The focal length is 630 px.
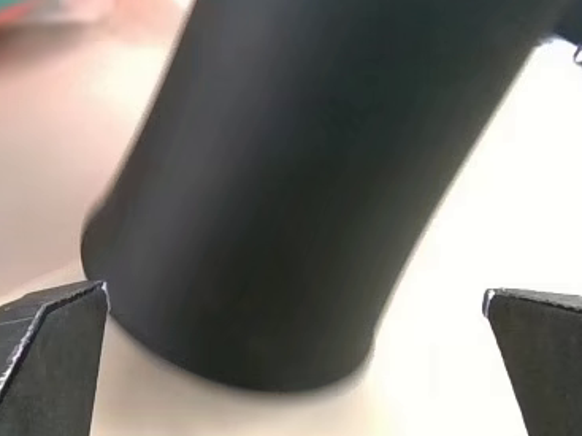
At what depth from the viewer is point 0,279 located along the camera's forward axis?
16.8cm

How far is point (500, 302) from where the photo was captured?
99mm

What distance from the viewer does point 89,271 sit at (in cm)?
15.9

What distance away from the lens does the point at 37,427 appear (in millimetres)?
66

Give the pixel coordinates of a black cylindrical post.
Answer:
[341,126]

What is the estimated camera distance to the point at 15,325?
0.234 ft

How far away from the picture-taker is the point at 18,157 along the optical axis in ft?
0.688
